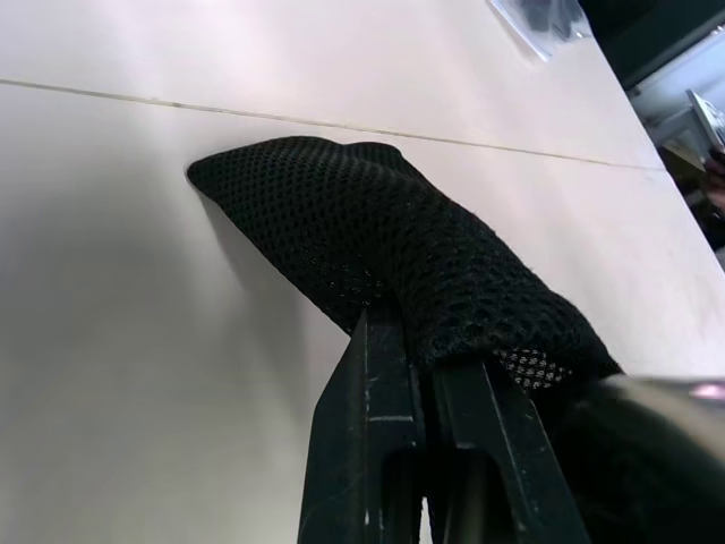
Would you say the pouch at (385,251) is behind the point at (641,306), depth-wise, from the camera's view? no
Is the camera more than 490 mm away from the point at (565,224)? no
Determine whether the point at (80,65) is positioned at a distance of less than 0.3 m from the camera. yes
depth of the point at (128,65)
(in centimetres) around 17.5 cm
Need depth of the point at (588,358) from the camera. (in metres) around 0.078 m
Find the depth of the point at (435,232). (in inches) around 3.2 in
